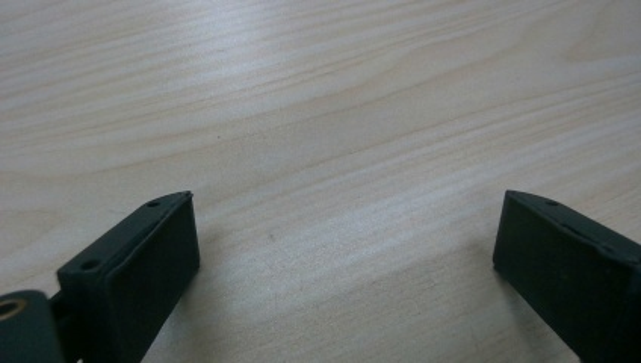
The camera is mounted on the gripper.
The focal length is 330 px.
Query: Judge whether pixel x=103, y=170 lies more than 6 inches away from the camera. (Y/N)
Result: N
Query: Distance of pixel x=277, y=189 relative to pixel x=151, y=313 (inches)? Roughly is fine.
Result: 2
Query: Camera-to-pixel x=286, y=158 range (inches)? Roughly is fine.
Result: 5
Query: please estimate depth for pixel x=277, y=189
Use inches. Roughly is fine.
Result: 4
